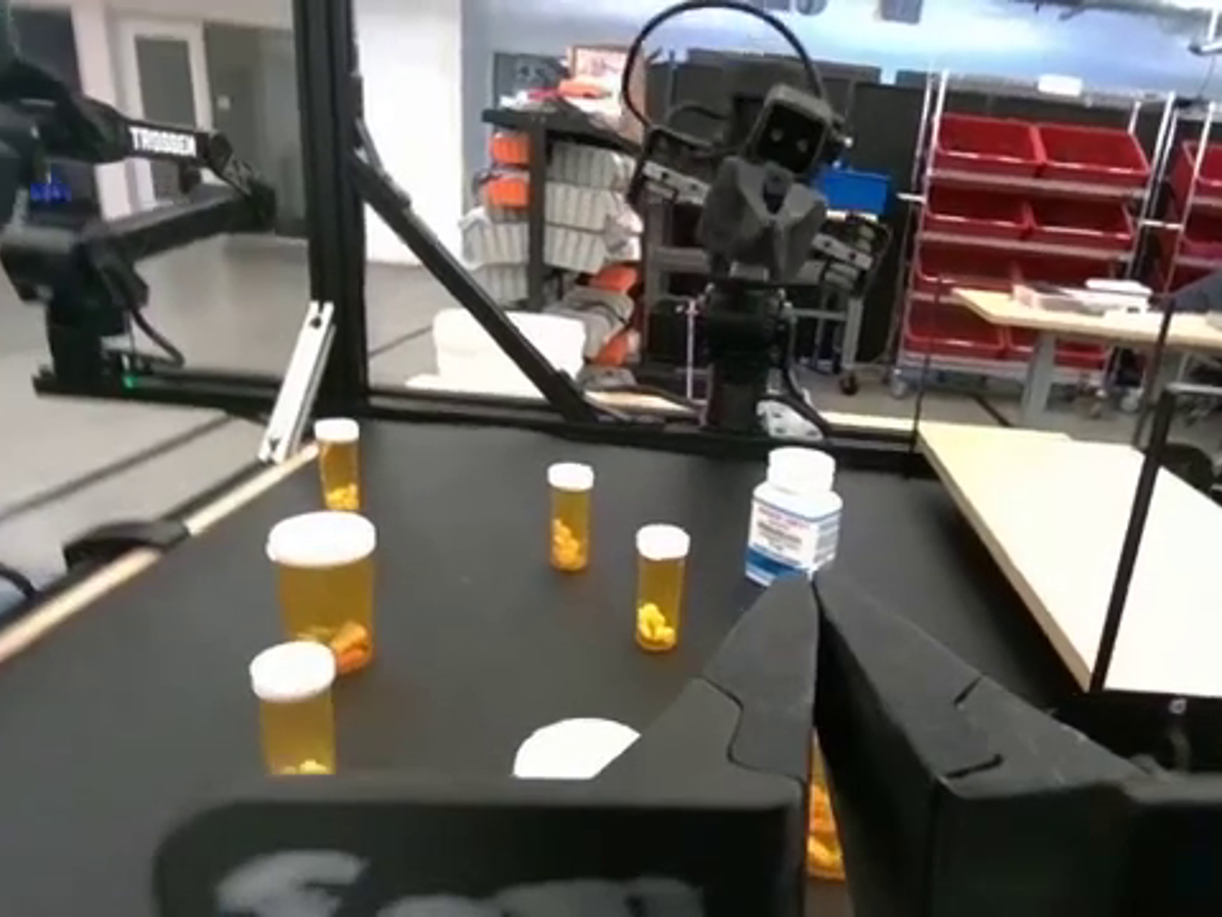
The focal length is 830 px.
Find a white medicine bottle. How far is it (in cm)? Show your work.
Location: (793, 497)
Opposite edges: (751, 513), (839, 522)
Span in the image = sqrt((839 - 751)^2 + (522 - 513)^2) = 88 px
Physical span: about 5.4 cm
Distance from the camera = focal length * physical span / span in the image = 830 * 5.4 / 88 = 50.9 cm
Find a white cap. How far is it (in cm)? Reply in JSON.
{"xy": [296, 666], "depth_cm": 29.8}
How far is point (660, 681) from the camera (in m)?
0.412
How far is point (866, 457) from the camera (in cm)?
75.0
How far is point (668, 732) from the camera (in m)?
0.064
